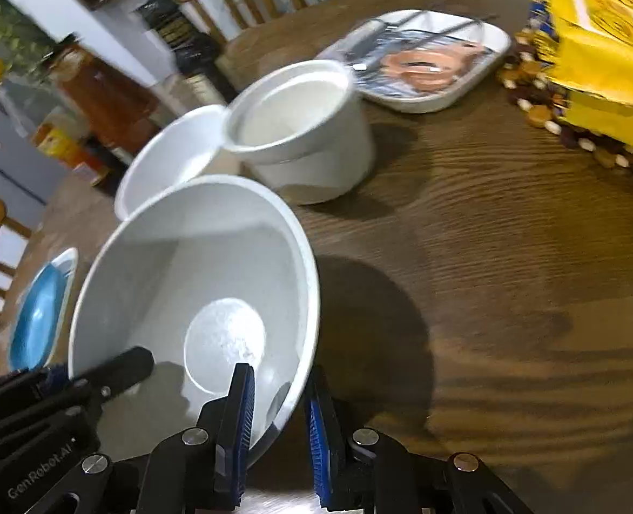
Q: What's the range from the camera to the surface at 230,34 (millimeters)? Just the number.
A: 1068
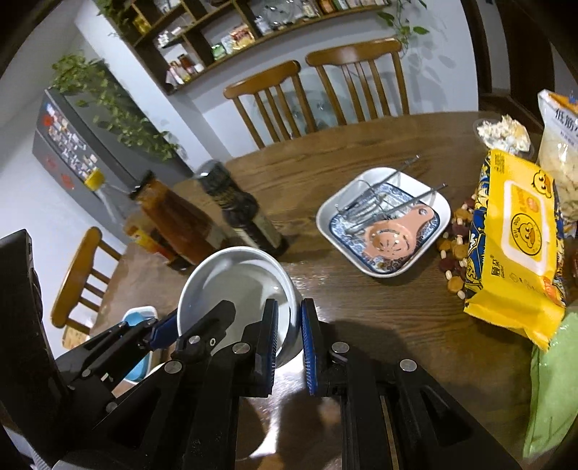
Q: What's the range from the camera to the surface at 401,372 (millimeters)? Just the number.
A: 62
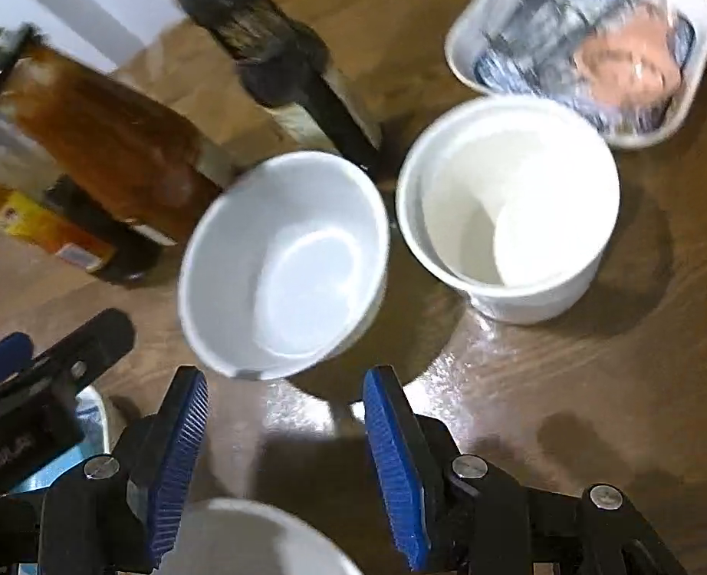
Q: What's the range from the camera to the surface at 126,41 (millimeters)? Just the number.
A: 1218
